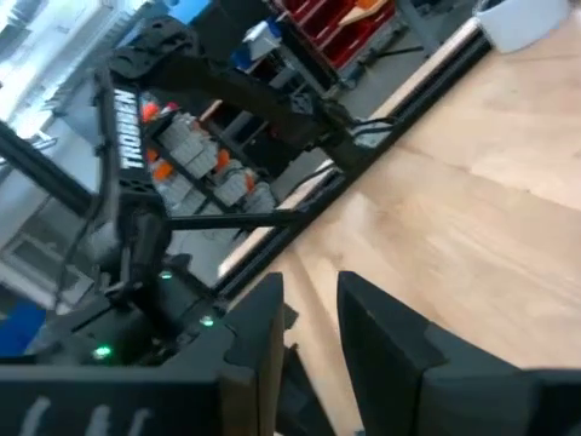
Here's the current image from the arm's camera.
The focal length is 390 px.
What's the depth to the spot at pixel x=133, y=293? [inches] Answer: 12.4
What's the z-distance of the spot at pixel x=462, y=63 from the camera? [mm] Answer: 627
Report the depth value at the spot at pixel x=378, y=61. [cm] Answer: 390.4
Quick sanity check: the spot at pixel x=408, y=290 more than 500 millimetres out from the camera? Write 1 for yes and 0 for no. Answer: 0
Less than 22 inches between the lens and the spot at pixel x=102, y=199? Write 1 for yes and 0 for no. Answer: 1
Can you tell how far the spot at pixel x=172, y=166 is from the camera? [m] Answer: 2.502
